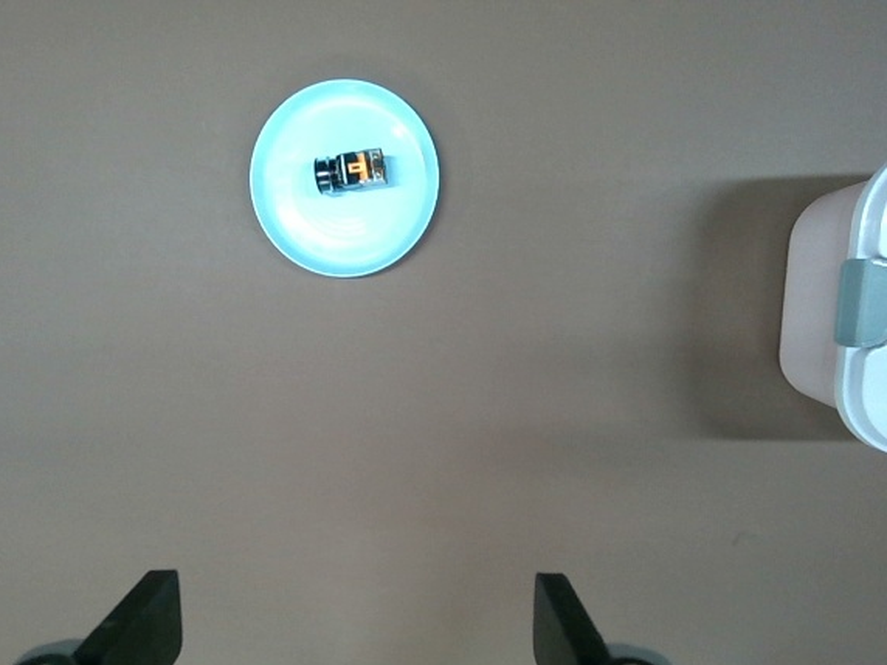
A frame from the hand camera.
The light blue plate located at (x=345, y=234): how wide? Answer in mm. About 187 mm
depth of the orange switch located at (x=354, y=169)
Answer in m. About 0.563 m
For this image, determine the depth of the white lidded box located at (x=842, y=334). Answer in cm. About 44.6 cm
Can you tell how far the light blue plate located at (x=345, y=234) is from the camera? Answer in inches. About 23.7 in
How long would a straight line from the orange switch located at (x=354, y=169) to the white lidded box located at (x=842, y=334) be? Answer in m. About 0.424 m
